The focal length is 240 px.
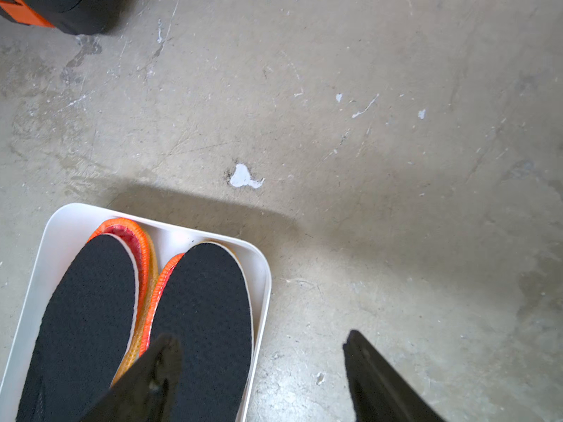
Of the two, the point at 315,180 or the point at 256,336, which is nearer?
the point at 256,336

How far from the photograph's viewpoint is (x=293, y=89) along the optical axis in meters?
0.224

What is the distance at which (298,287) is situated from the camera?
20.2cm

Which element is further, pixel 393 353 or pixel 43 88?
pixel 43 88

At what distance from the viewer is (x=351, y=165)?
0.214 meters

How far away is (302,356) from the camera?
0.196 metres

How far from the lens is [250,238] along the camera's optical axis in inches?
8.18

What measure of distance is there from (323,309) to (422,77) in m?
0.208

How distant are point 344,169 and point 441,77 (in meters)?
0.113

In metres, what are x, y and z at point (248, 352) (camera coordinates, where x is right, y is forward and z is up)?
(-0.023, 0.162, -0.091)

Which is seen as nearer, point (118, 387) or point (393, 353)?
point (118, 387)

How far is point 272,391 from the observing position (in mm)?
192

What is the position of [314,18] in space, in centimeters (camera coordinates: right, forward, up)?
(3.0, 23.2, 17.3)

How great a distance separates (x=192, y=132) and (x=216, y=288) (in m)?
0.140

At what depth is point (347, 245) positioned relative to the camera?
20.6 centimetres

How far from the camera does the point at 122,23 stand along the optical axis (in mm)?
237

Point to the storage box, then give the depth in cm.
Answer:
[68, 219], 17.6 cm

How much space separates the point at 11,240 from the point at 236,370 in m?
0.258
